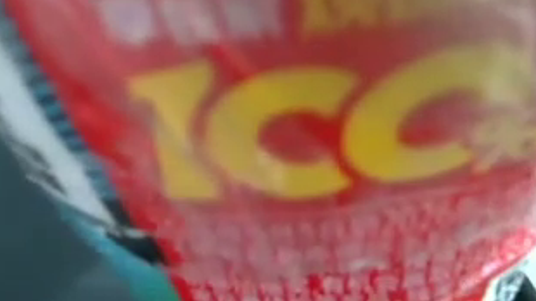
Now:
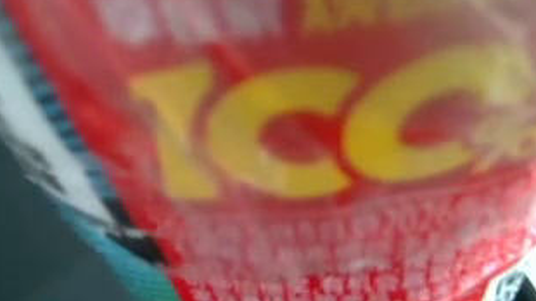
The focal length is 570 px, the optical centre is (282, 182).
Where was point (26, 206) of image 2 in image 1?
[16, 249]
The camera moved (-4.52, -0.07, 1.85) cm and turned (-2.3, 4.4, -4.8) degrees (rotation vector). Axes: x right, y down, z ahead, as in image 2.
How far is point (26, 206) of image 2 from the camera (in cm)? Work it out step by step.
Match in image 1: (16, 249)
Lens distortion: small
Without the rotation = (16, 249) rotated by (2.3, -4.4, 4.8) degrees = (-42, 203)
Shift in x = -42 - 26 = -68 px
Pixels from centre = -42 - 282 = -324 px
Depth = (focal length × move right - pixels from centre × move ahead) / shift = (570 × (-4.52) - (-324) × 1.85) / (-68) = (-2576.4 - (-599.4)) / (-68) = -1977 / (-68) = 29.1 cm
